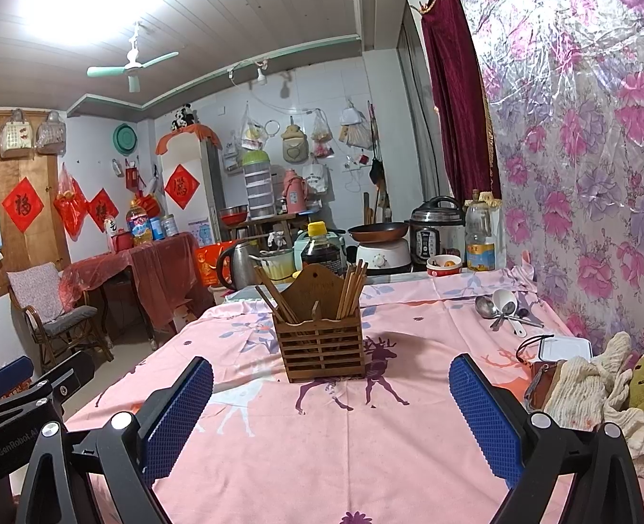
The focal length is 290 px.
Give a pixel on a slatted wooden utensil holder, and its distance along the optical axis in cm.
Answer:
(319,343), 48.3 cm

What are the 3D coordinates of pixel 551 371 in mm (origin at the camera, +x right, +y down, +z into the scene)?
(348, 162, 320)

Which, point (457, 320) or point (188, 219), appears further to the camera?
point (188, 219)

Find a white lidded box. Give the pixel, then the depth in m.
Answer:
(564,349), 0.377 m

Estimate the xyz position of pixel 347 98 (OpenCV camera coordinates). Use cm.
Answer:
(22.5, -155.6, 247.1)

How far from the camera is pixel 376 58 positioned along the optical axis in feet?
7.143

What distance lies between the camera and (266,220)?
244.7cm

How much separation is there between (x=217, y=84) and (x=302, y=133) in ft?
3.459

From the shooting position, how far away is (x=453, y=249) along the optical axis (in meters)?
1.069

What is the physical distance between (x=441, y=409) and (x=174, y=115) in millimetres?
3613

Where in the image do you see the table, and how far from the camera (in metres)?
(331, 470), 0.289 metres

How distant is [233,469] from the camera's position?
0.988ft

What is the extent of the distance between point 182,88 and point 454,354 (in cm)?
311.2

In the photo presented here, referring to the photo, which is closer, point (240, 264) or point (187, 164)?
point (240, 264)

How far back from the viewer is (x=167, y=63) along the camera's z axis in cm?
178.8

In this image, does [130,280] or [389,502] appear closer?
[389,502]

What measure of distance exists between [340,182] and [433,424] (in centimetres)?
255.0

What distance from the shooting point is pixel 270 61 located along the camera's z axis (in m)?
2.207

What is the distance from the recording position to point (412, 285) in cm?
83.8

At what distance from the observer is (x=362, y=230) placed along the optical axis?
1.239 m
